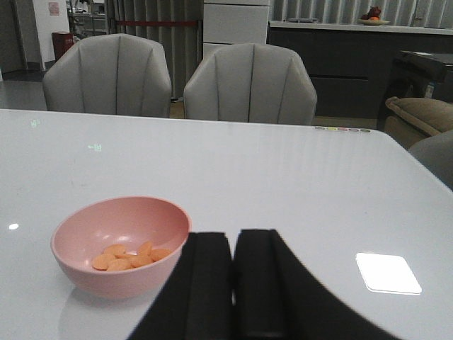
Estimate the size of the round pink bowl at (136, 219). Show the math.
Real size ≈ 12.9 cm
Edge pixels: (63, 271), (189, 218)
Size in the image = √((189 − 63)² + (271 − 218)²) = 137 px
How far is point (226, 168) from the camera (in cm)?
64.1
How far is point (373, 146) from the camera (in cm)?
76.7
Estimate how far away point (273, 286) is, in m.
0.09
